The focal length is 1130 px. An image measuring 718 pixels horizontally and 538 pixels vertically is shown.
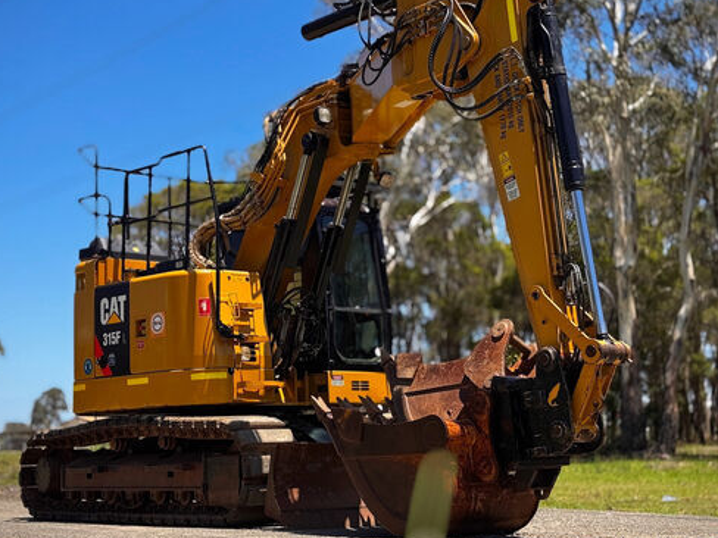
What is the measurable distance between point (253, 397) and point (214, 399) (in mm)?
427

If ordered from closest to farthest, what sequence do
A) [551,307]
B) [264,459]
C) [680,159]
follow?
[551,307]
[264,459]
[680,159]

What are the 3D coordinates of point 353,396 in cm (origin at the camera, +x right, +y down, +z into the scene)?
(-6, 142, 1261)

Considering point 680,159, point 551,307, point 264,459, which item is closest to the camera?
point 551,307

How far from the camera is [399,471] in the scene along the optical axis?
9.78 metres

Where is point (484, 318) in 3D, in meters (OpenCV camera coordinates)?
(5.65, 2.21, 50.75)

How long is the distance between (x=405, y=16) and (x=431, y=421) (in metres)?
4.24

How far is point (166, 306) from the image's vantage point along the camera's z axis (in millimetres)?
12439

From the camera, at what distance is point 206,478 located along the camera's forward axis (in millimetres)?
12185

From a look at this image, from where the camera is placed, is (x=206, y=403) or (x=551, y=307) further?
(x=206, y=403)

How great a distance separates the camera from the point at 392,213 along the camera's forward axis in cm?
4417

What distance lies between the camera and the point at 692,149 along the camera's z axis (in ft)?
109

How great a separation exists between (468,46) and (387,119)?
5.04 feet

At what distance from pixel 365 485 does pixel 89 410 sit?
196 inches

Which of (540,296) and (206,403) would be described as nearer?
(540,296)

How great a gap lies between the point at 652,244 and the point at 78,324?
115ft

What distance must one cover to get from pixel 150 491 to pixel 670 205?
106 feet

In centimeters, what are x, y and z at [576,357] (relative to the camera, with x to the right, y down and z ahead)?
(177, 73, 925)

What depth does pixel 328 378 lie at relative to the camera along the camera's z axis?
40.9ft

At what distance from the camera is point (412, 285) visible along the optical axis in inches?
1987

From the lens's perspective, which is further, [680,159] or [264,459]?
[680,159]

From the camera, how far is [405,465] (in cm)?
971

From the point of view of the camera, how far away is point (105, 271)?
45.8ft
